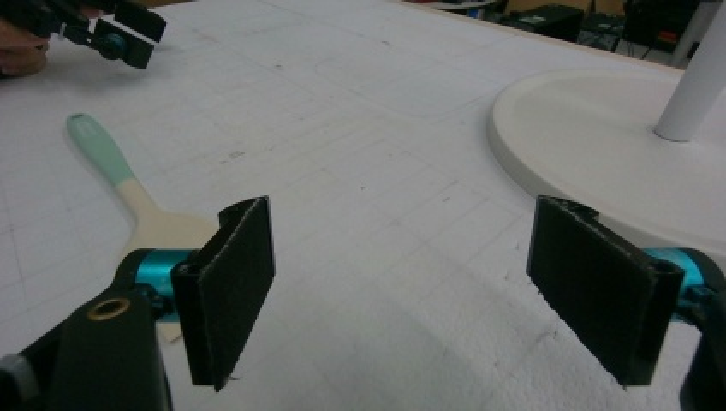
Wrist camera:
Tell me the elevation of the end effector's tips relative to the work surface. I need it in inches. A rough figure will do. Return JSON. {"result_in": 2}
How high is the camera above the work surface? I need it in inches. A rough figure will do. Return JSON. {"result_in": 5}
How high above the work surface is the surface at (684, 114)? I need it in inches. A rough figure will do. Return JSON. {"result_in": 1}
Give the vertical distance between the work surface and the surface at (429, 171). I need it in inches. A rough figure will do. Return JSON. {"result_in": 0}
